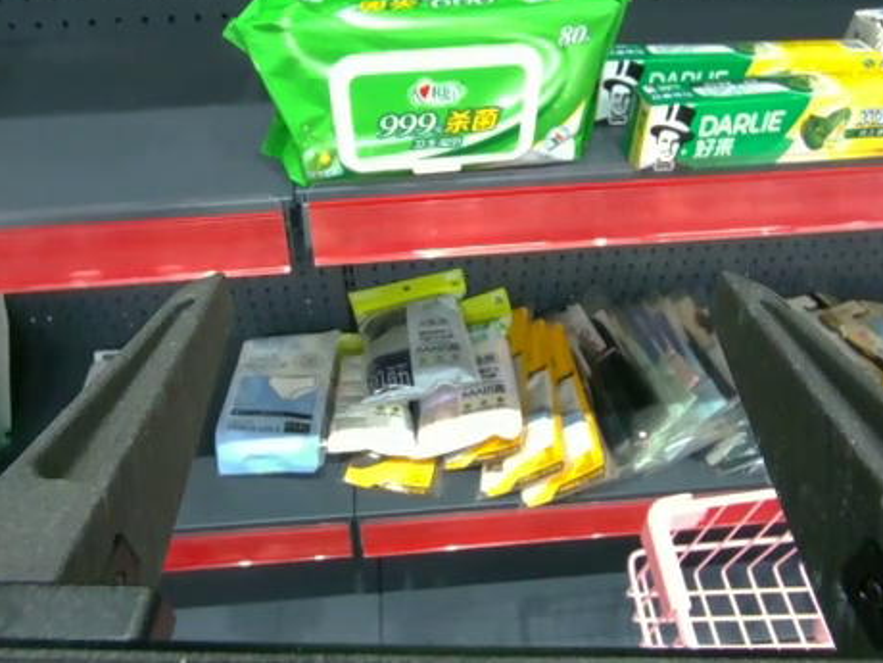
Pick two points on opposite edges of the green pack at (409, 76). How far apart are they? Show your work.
Physical size ~ 18.2 cm
Endpoints: (265, 85), (602, 64)
Size in pixels = sqrt((602 - 265)**2 + (85 - 64)**2) = 338 px
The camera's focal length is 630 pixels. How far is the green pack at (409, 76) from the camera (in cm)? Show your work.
Depth = focal length * physical size / size in pixels = 630 * 18.2 / 338 = 33.9 cm
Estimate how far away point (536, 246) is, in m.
0.382
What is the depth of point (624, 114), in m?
0.404
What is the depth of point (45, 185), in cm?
40.0
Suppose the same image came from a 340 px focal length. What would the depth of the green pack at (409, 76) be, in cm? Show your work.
Depth = focal length * physical size / size in pixels = 340 * 18.2 / 338 = 18.3 cm
